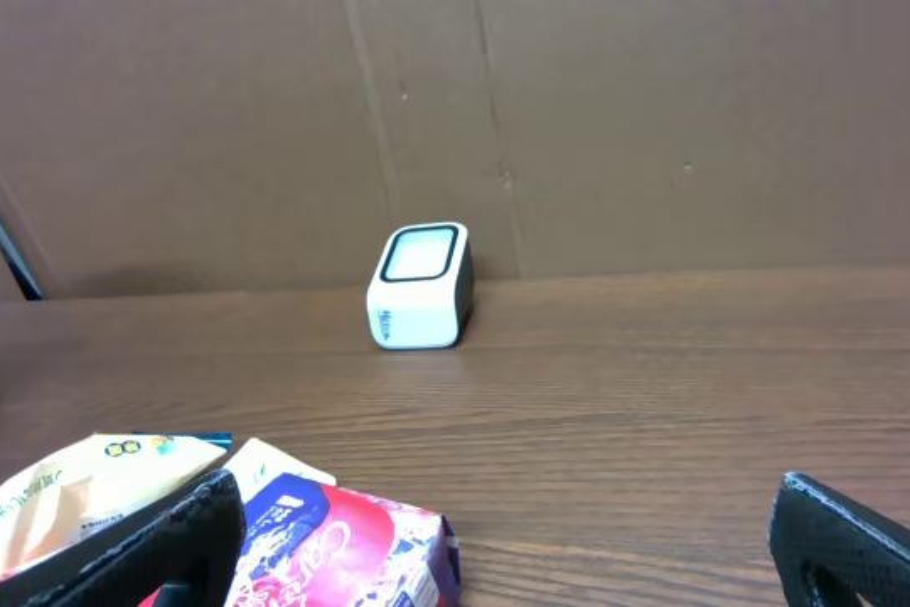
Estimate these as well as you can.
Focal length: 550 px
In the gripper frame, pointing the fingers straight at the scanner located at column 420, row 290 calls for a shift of 8 centimetres left and 13 centimetres down.
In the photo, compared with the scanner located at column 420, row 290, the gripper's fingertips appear lower.
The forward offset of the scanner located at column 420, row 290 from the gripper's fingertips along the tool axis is 40 centimetres.
